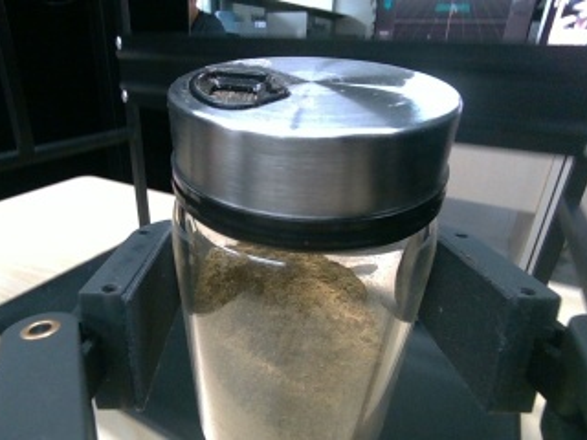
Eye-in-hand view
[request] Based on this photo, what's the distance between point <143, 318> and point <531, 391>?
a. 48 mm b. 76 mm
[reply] b
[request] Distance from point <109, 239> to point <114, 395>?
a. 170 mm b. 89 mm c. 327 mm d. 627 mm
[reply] c
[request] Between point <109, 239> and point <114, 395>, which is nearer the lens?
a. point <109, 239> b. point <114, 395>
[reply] b
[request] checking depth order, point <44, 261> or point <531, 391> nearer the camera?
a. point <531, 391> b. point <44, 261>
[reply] a
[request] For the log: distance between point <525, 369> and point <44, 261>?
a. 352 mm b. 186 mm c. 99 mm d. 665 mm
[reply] a
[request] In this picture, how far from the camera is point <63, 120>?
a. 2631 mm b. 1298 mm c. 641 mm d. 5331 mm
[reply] b
